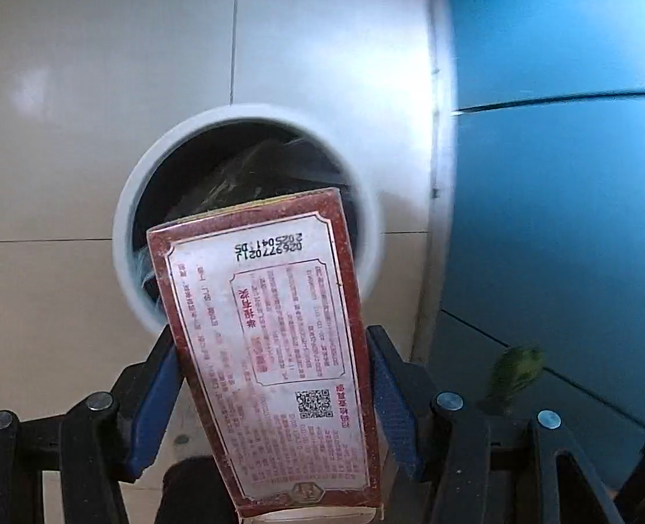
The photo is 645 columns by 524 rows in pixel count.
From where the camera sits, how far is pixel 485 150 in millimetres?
525

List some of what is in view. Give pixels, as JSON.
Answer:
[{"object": "pepper", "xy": [515, 375]}, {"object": "round white-rimmed trash bin", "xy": [130, 249]}]

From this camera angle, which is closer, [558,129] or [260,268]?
[260,268]

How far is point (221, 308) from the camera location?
9.7 cm

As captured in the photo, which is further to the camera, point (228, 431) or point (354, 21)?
point (354, 21)

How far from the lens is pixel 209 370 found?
0.332 feet

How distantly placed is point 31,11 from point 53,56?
0.398 feet

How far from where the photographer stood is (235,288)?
0.316 feet

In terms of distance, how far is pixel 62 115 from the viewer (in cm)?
42.9

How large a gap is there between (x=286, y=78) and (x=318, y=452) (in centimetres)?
57.3

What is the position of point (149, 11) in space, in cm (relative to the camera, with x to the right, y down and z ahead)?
(-27.3, -41.4, 43.4)

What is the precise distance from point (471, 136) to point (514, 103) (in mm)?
111

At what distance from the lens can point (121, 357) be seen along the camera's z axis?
558 mm

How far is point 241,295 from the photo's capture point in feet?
0.316

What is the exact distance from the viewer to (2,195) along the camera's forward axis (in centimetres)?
41.7

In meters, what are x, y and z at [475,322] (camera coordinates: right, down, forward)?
(0.264, 0.105, 0.572)

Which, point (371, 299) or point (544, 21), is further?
point (371, 299)
